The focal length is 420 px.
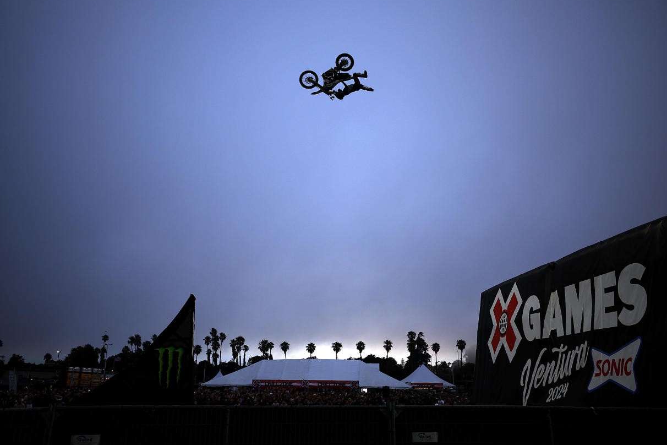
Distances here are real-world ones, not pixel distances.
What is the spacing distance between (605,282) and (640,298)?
2.28 feet

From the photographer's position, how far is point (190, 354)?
7.70 meters

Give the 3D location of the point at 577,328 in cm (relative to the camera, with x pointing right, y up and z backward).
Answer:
(422, -183, -727)

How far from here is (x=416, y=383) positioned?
41801 mm

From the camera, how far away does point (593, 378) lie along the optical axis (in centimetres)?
671

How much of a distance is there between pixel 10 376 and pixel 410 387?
1177 inches

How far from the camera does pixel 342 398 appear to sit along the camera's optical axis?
85.4 ft

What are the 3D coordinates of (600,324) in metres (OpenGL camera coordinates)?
(4.31, -1.63, -6.78)

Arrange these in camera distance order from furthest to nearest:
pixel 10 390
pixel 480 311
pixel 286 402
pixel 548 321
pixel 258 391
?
pixel 258 391
pixel 10 390
pixel 286 402
pixel 480 311
pixel 548 321

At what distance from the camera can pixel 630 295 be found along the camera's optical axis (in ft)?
20.7

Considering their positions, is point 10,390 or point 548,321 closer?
point 548,321

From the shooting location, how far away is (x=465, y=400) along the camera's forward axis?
30.6 metres

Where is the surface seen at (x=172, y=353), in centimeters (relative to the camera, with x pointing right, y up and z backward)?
(-286, -232, -744)

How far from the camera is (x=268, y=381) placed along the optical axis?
37.6 metres

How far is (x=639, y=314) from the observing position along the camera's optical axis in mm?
6099

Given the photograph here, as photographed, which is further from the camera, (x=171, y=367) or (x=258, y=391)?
(x=258, y=391)

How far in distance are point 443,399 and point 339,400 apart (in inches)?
416

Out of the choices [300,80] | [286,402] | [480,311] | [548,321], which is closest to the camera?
[548,321]

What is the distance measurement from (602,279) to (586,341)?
1076 millimetres

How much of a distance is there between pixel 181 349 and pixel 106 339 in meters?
78.0

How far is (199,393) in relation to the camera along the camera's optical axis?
97.6ft

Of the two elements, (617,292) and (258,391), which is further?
(258,391)

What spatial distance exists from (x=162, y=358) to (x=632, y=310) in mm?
7597
